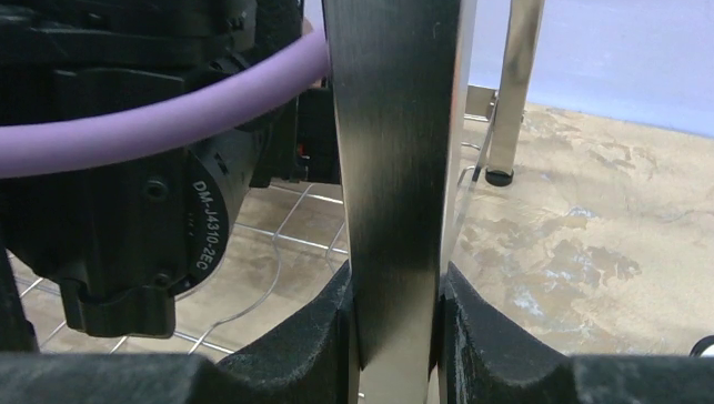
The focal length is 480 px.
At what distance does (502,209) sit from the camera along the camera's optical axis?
1.223 feet

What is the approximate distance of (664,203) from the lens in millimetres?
361

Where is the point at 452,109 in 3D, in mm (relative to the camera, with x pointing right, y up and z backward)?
(14, 13, -69)

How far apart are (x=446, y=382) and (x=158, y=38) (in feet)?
0.303

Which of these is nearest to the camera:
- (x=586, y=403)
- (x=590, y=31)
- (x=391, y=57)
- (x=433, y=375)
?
(x=586, y=403)

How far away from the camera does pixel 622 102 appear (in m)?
0.461

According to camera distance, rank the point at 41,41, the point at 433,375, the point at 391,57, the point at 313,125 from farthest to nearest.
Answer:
the point at 313,125
the point at 433,375
the point at 41,41
the point at 391,57

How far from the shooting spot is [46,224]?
123mm

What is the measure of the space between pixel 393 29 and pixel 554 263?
1.000 ft

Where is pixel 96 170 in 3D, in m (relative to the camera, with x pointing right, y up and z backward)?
(-0.057, 0.007, -0.112)

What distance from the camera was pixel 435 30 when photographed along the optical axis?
0.062 metres

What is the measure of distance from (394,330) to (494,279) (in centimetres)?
23.3

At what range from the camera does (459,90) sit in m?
0.070

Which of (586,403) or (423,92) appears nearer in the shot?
(586,403)

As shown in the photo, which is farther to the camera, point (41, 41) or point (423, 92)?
point (41, 41)

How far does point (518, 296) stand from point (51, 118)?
28.0 cm

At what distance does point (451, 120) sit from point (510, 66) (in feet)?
0.930

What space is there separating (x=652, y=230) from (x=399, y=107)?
34.9 cm

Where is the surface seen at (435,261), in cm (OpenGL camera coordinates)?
(1.5, -1.1, -9.1)

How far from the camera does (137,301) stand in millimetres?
135

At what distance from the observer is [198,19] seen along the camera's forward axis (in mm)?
103

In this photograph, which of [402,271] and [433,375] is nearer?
[402,271]

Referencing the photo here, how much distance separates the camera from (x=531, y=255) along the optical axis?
0.337 metres
